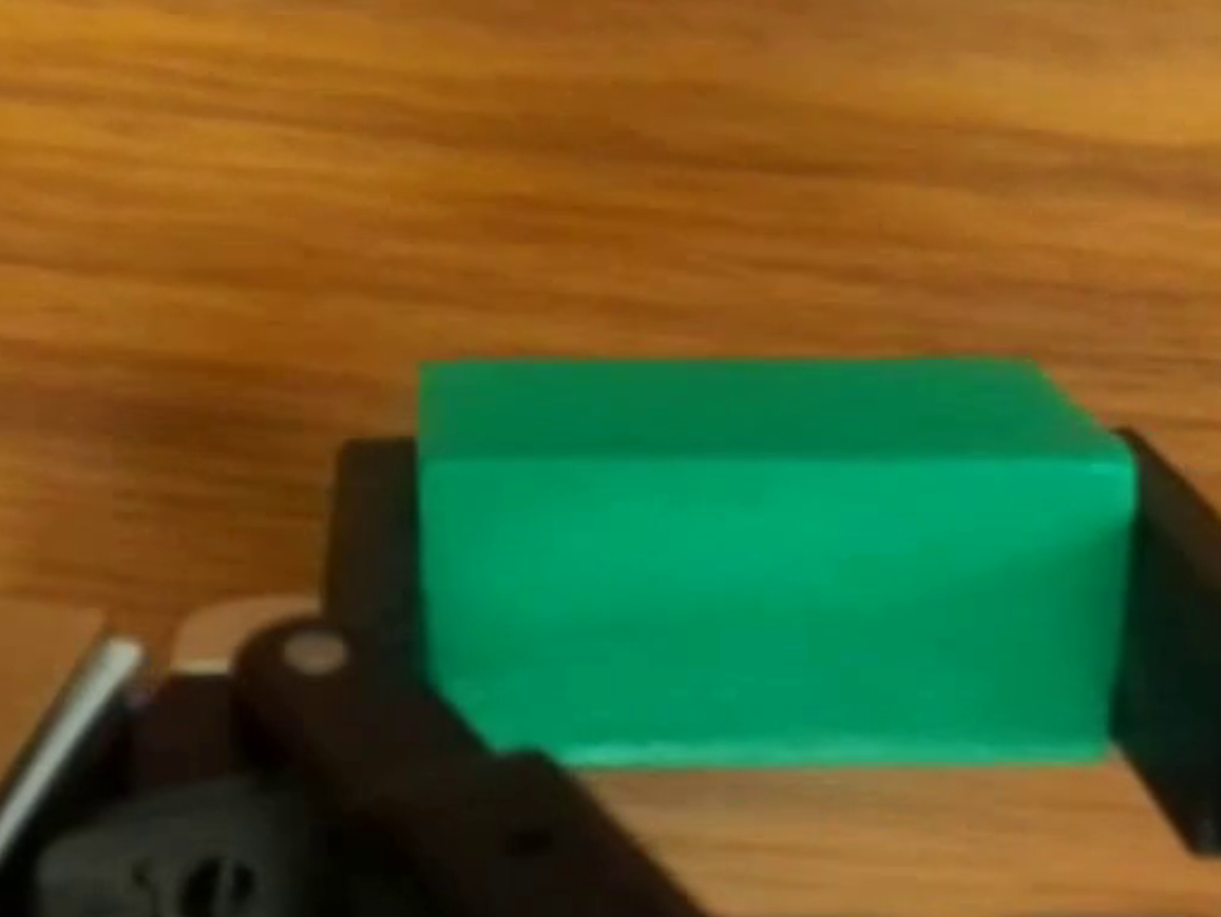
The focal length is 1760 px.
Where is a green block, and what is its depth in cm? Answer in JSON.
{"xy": [772, 594], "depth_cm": 14.6}
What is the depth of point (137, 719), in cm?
11.9
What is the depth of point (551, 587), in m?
0.14
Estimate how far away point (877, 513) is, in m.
0.14
